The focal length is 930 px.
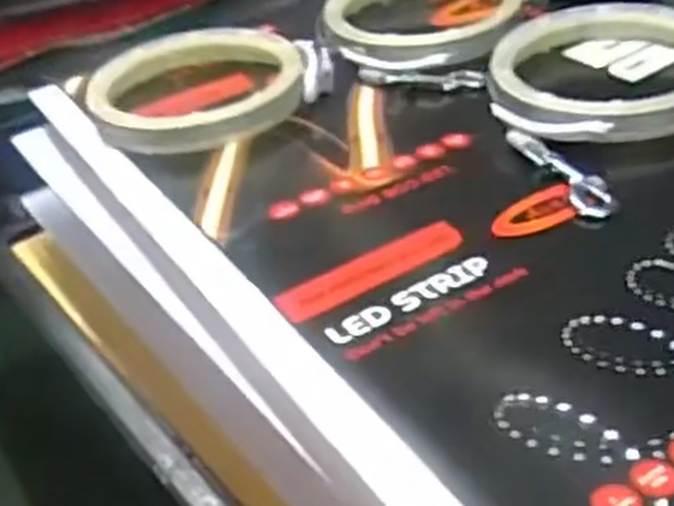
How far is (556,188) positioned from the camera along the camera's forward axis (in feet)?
1.41

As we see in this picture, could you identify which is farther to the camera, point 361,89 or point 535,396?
point 361,89

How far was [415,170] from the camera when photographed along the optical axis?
45.7 cm

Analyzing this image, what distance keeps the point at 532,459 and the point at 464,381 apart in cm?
4.1

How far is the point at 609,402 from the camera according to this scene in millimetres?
319

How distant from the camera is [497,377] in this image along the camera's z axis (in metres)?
0.33

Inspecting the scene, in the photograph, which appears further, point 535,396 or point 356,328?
point 356,328

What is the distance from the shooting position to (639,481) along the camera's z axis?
0.29 m

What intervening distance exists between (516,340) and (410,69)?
22.4 centimetres

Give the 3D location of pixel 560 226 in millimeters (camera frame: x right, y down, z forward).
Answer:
(98, -12, 406)

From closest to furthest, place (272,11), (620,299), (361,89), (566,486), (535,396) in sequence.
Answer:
(566,486)
(535,396)
(620,299)
(361,89)
(272,11)

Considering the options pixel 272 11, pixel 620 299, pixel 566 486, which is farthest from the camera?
pixel 272 11

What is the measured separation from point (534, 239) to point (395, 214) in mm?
65

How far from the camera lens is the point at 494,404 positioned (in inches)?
12.65

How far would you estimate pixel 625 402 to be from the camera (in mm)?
318

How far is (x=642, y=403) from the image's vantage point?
0.32 metres

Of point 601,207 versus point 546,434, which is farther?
point 601,207

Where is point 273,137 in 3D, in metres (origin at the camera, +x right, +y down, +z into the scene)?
(-0.034, -0.062, 0.502)

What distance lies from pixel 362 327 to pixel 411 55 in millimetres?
220

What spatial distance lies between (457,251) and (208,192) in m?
0.13

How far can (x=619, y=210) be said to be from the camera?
409 millimetres

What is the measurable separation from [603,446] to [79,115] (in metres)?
0.37

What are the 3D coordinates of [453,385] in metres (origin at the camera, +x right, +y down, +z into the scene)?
(0.042, 0.047, 0.331)
